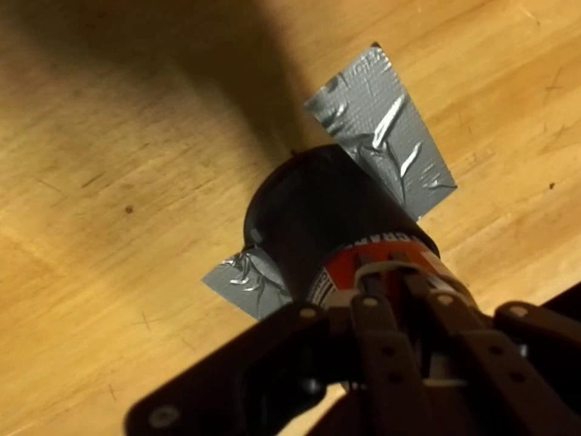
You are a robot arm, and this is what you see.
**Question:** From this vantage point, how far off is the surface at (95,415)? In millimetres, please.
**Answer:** 320

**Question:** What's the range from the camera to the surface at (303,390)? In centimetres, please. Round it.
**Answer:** 12

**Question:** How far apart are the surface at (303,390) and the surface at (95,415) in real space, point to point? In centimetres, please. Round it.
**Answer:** 26

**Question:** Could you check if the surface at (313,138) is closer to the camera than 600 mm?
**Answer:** Yes

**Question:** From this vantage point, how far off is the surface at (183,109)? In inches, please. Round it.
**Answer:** 9

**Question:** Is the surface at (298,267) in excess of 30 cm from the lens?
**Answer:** No

